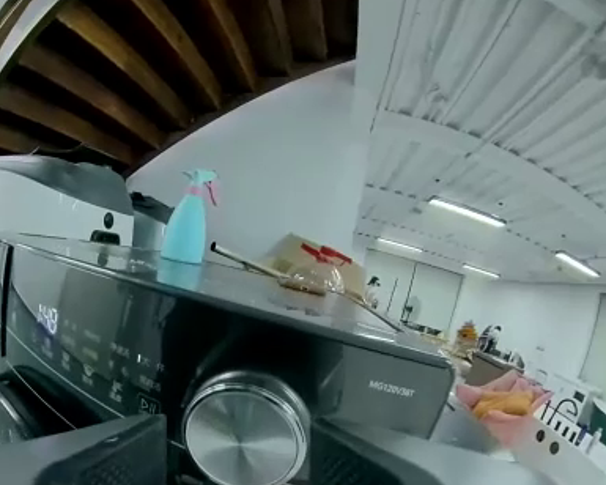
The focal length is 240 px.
Is the round brushed-metal dial near (247,432) nearer to the camera than the surface at (427,276), or the other way round? Answer in a sentence. -> Of the surface at (427,276) and the round brushed-metal dial near (247,432), the shallower in depth is the round brushed-metal dial near (247,432).
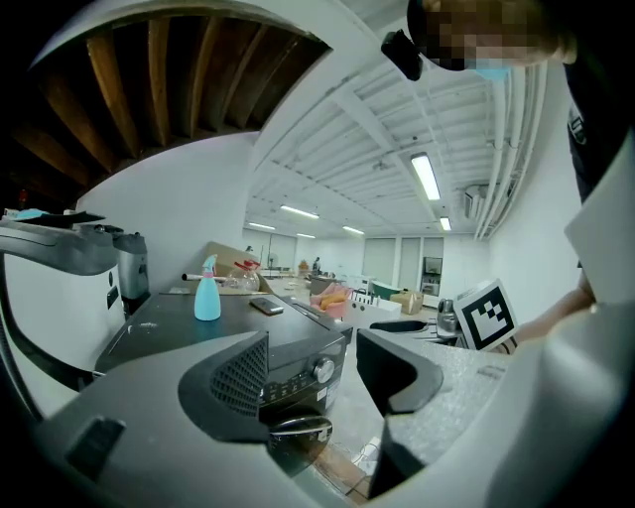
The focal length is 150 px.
Is the surface at (401,223) nearer to the camera than the dial near (324,371), or the other way round? Answer in a sentence. -> Of the dial near (324,371) and the surface at (401,223), the shallower in depth is the dial near (324,371).
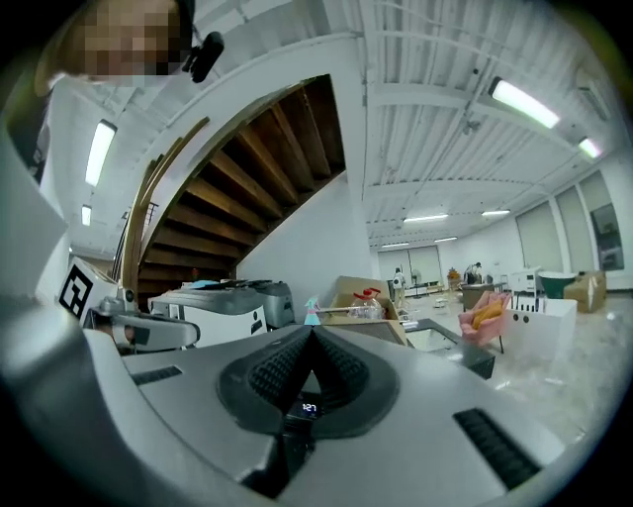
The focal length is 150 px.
Is the surface at (267,126) nearer to the camera than the surface at (334,219), or the other way round? Answer in a sentence. -> Of the surface at (334,219) and the surface at (267,126), the shallower in depth is the surface at (267,126).
